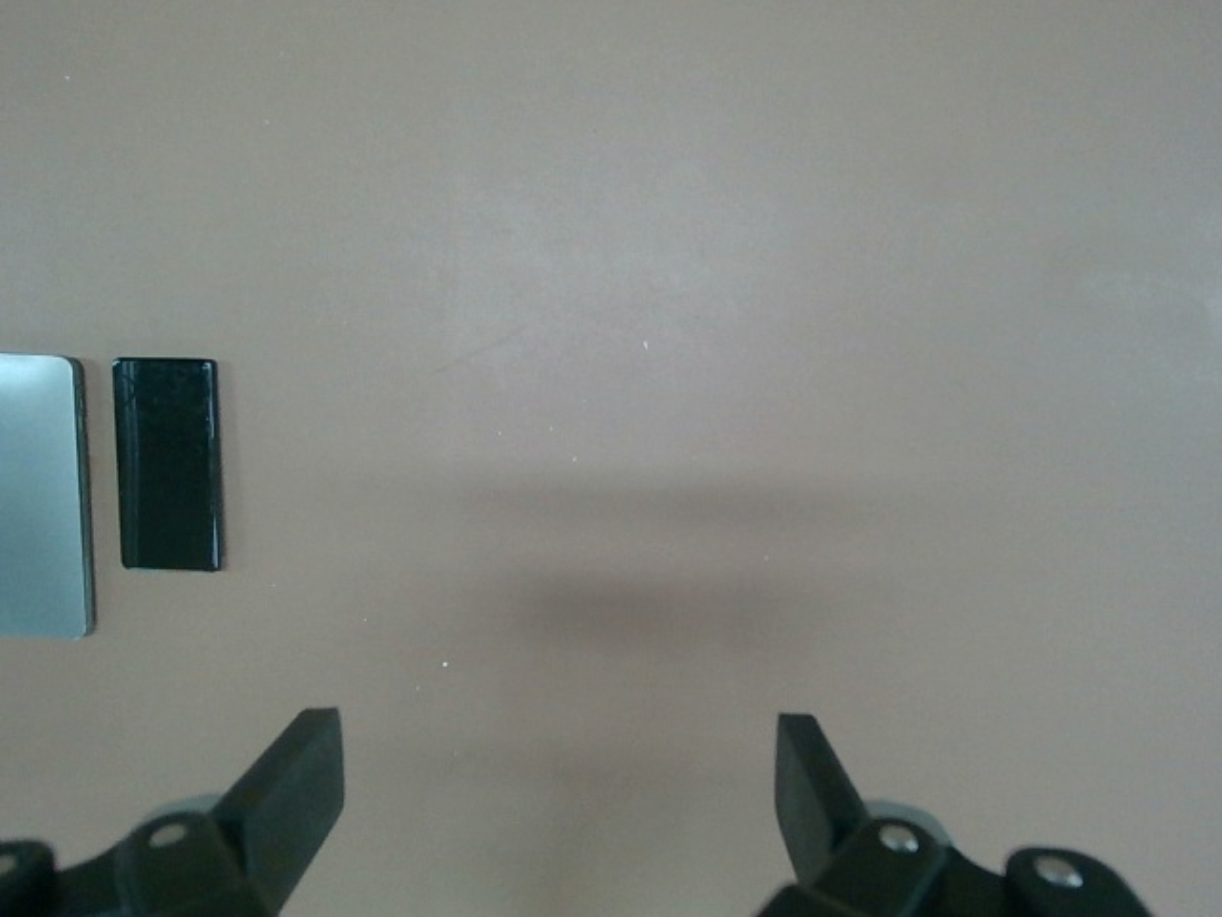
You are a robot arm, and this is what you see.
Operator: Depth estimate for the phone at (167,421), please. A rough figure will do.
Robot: About 54 cm.
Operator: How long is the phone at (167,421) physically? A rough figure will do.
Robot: About 16 cm.
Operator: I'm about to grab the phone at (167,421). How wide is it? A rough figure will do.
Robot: About 8 cm.
